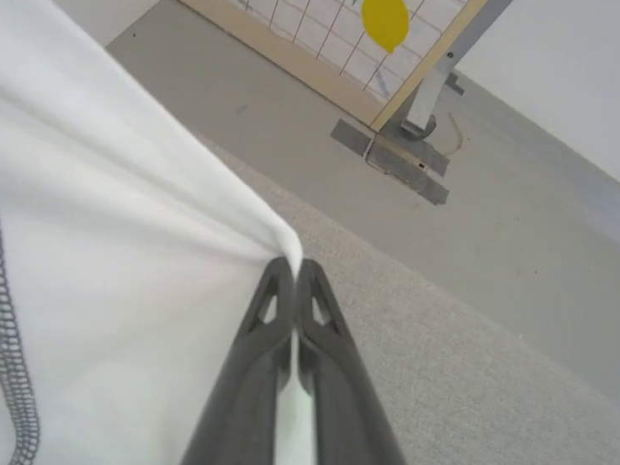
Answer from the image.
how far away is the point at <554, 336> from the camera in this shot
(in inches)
That's 32.0 in.

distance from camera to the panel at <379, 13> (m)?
Roughly 0.615 m from the viewpoint.

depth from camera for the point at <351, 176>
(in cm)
It's about 77.3 cm away.

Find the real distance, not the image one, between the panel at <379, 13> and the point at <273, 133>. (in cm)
25.7 cm

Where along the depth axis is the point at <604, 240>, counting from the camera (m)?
That's 0.953 m.

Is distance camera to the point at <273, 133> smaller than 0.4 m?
nope

